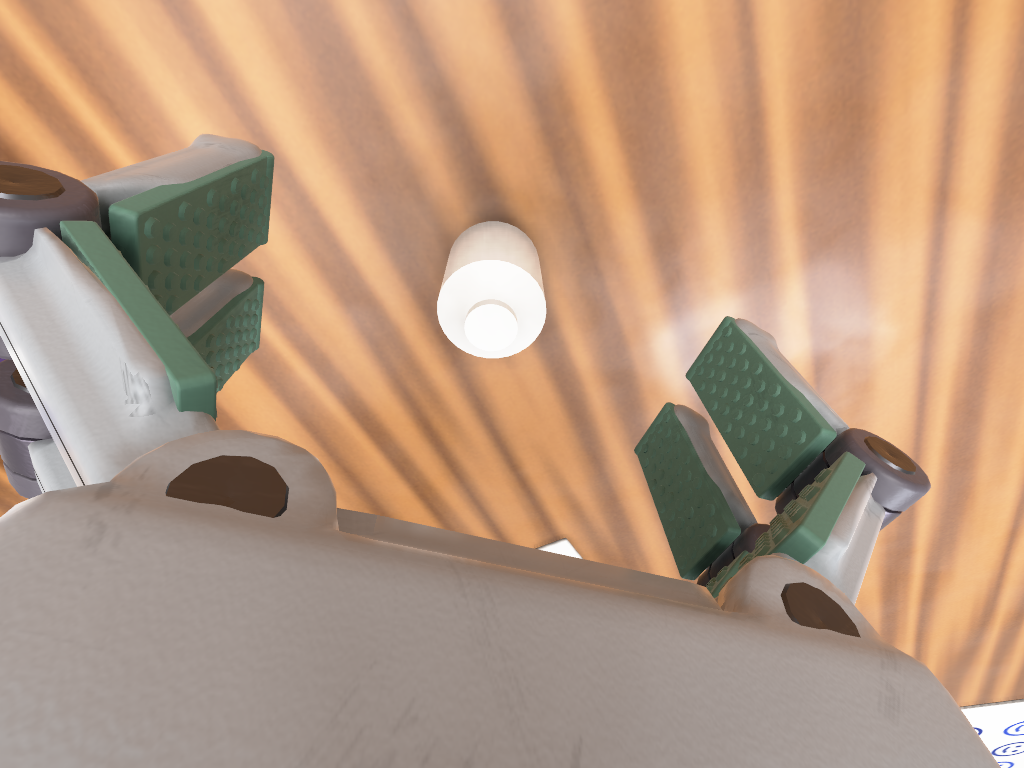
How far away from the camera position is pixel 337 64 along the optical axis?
153mm

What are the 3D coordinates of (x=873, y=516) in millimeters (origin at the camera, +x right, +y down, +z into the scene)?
(60, 22, 80)

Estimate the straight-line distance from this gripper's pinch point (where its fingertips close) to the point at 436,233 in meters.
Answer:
0.074

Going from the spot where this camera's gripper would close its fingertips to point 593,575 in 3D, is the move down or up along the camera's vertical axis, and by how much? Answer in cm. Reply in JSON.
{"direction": "down", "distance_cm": 3.3}

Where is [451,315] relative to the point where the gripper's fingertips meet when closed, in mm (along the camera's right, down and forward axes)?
(-14, -8, 29)

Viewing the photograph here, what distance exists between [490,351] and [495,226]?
0.157 ft

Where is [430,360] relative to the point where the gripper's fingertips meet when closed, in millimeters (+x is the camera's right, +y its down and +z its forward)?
(-31, 4, 89)

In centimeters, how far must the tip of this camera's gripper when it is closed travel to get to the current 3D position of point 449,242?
7.3

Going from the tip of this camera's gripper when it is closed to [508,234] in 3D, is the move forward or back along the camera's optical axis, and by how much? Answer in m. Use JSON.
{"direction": "forward", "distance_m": 0.044}

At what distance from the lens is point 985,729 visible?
0.461 meters

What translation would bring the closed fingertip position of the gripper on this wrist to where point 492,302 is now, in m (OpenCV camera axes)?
(0.000, -0.011, 0.019)

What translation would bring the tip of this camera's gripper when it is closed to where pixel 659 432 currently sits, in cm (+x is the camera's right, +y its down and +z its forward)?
(4.9, 2.8, 1.4)

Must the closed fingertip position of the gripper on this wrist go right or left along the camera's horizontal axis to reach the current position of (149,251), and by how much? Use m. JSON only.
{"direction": "left", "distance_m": 0.046}

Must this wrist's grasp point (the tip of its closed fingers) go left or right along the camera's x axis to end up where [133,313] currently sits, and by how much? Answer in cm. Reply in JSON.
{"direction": "left", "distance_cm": 3.3}

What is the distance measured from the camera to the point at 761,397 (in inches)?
4.21

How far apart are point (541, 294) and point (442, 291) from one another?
0.104ft

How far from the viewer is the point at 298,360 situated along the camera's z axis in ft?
0.709

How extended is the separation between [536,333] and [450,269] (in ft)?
0.116

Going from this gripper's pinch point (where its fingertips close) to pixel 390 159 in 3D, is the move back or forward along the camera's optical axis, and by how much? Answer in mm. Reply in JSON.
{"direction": "forward", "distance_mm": 41}

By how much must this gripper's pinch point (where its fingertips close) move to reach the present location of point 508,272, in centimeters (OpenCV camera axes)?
(0.5, -2.0, 2.2)
